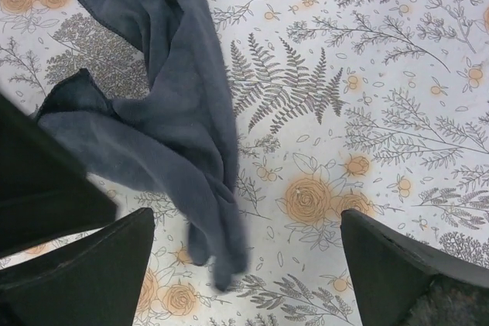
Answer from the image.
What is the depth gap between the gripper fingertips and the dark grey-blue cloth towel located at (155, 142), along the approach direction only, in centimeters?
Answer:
10.6 cm.
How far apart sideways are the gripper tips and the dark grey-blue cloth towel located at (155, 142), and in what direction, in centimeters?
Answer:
Left: 7.3 cm.
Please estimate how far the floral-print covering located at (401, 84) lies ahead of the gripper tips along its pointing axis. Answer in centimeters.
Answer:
18.8 cm.
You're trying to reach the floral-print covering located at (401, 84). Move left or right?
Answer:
Right.
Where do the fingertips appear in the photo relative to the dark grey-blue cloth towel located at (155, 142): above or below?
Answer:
Below.
